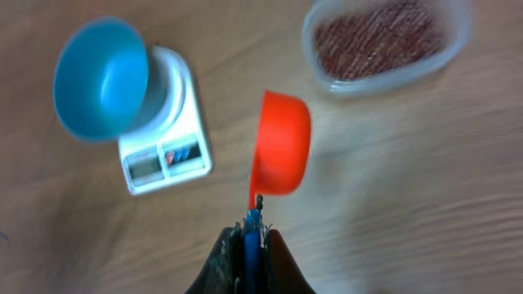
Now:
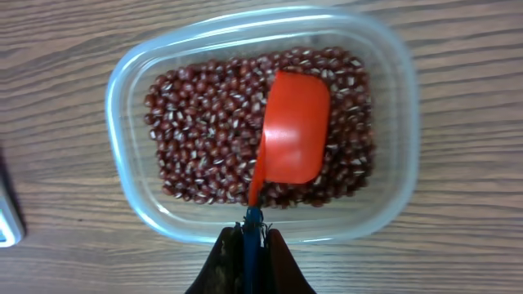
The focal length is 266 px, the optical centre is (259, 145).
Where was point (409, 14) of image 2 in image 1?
out of view
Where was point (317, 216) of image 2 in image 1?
[415, 104]
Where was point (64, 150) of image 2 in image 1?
[243, 103]
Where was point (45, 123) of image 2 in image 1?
[231, 90]
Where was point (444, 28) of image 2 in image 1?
out of view
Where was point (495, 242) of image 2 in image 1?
out of view
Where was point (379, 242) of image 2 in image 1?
[463, 111]
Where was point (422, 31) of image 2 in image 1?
out of view
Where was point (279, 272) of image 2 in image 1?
on the gripper
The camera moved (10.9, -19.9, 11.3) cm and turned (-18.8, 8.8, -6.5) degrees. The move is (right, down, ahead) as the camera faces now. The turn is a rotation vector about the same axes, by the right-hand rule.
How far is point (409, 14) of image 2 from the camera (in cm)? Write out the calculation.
Same point in image 1: out of view, so can't triangulate
Depth by eye ≈ 17.3 cm
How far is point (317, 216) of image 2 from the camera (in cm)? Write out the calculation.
Same point in image 1: (415, 104)
Lens distortion: small
Corrected for the turn = (415, 104) rotated by (18.8, -8.8, 6.5) degrees = (385, 31)
Shift in y = 31 − 216 = -185 px
Pixels from centre = 31 − 145 = -114 px
Depth = (focal length × move down − pixels from centre × move ahead) ÷ shift = (266 × (-19.9) − (-114) × 11.3) ÷ (-185) = (-5293.4 − (-1288.2)) ÷ (-185) = -4005.2 ÷ (-185) = 21.6 cm
